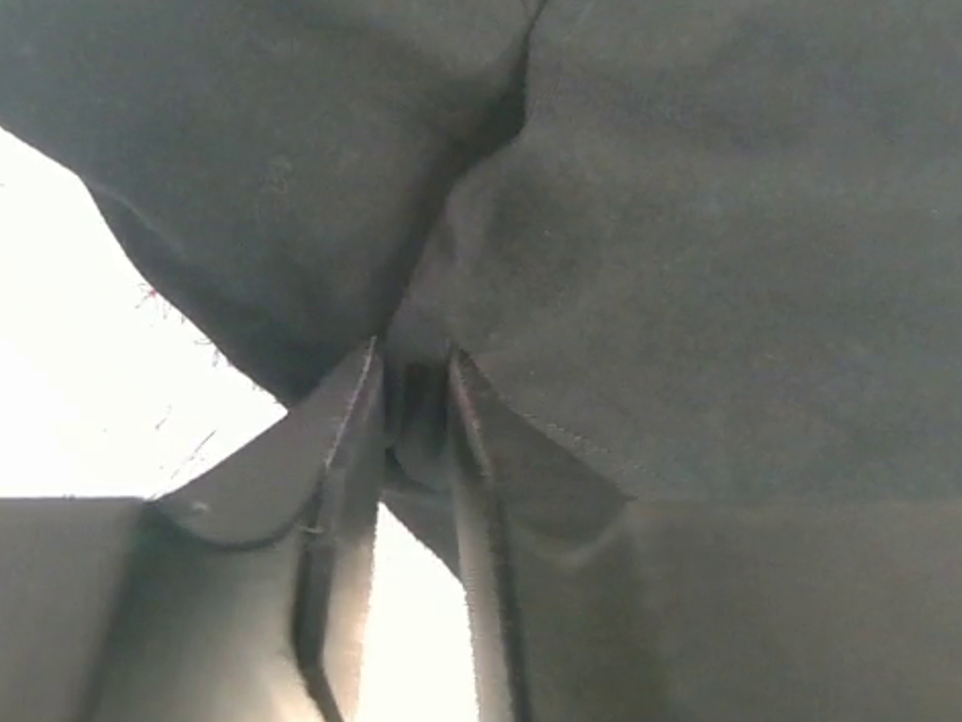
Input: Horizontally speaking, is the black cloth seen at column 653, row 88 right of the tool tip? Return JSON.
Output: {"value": true}
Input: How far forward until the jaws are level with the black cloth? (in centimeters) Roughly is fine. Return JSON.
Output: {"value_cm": 4}
